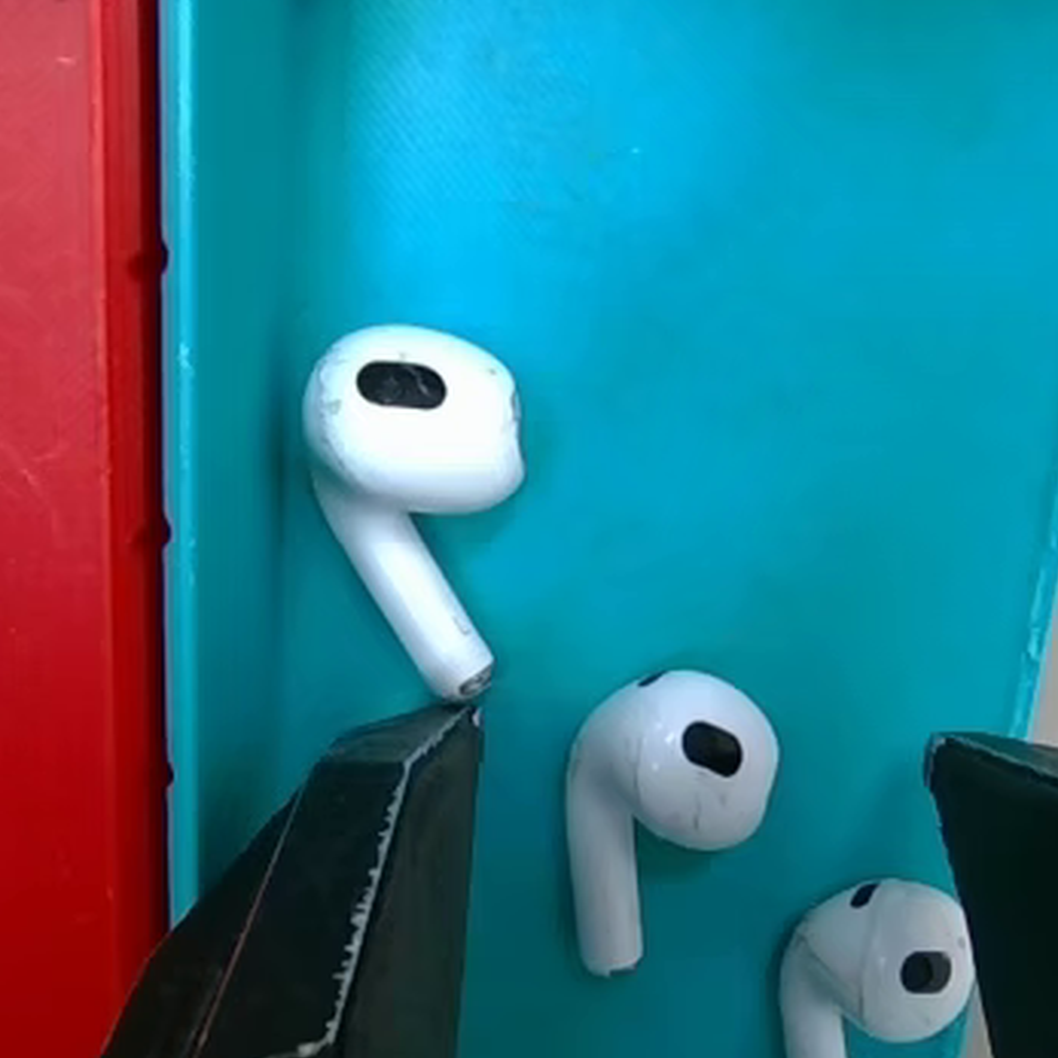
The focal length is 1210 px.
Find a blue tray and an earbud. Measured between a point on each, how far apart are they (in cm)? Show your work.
Blue tray: at (775, 224), depth ≈ 9.9 cm
Earbud: at (410, 413), depth ≈ 9.0 cm
Gap in the image plane ≈ 3.4 cm
Depth gap = 9.9 - 9.0 = 0.9 cm
Distance = √(gap in the image plane² + depth gap²) = √(3.4² + 0.9²) = 3.5 cm
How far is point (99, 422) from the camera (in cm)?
9.5
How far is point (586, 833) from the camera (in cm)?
10.6
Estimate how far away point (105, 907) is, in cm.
10.2
